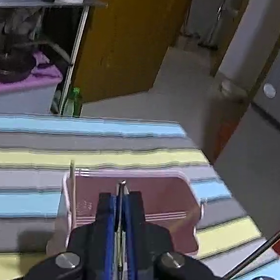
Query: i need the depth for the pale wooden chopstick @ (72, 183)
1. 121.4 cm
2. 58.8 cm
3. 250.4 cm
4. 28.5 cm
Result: 4.
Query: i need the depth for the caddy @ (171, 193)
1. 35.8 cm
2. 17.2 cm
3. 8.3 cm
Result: 1.
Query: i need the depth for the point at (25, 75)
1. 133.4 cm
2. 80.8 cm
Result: 1.
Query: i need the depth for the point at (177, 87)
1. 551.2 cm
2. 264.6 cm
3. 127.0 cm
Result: 2.
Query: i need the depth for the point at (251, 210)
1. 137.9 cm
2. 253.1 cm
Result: 1.
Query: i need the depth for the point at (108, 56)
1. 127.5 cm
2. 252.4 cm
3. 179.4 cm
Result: 3.
